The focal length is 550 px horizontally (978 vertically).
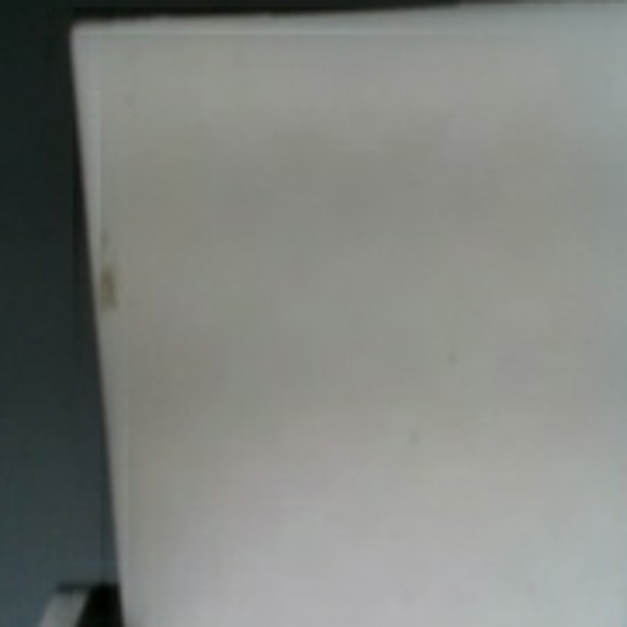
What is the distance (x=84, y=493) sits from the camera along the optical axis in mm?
239

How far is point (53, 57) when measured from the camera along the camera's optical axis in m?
0.219

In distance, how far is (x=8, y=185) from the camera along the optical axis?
0.224 m

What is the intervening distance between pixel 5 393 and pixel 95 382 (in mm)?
37

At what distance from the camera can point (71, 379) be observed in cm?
23.3

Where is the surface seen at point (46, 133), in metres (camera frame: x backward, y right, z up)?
(-0.222, -0.106, 0.040)

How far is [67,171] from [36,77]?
23 mm

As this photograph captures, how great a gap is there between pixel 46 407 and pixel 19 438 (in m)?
0.015

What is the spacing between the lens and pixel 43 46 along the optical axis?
0.219m

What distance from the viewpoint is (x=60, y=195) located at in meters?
0.225

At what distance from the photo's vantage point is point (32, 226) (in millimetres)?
226

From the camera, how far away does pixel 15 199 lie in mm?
224

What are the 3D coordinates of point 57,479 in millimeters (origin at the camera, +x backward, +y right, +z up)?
(-239, -110, -40)

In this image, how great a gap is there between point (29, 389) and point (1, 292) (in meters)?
0.025

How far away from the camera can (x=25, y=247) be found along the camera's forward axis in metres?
0.226

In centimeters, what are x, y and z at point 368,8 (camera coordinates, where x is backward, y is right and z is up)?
(-21.4, 2.2, 6.7)
